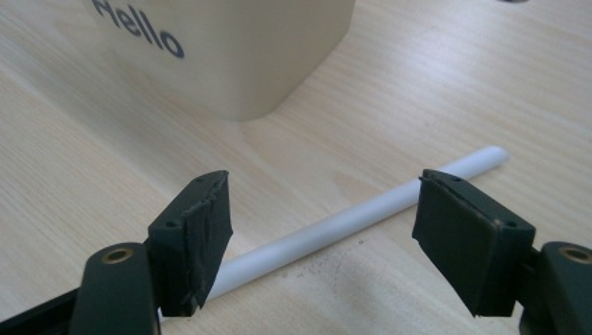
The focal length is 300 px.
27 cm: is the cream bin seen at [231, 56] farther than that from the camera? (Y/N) N
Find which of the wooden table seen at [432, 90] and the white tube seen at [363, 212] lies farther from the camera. The wooden table
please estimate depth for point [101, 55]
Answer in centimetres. 21.3 cm
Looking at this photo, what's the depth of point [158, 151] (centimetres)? 17.5 cm
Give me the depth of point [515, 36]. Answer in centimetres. 23.7 cm
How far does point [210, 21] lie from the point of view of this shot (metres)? 0.128 m
